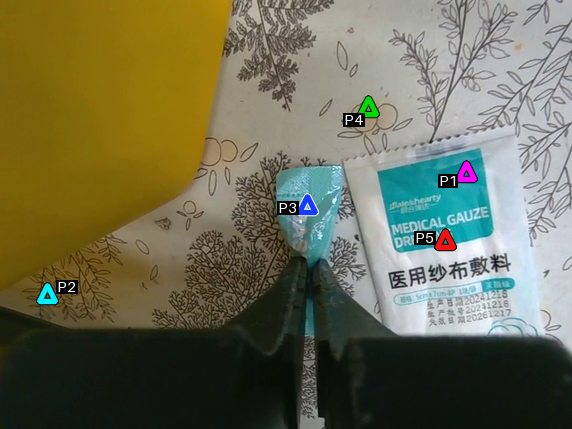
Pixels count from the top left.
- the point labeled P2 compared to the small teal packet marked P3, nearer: the small teal packet marked P3
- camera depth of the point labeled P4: 5.2 inches
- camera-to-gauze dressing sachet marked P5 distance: 5.4 inches
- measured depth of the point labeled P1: 5.1 inches
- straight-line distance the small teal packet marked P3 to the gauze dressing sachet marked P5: 2.1 inches
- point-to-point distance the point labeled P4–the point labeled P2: 6.6 inches
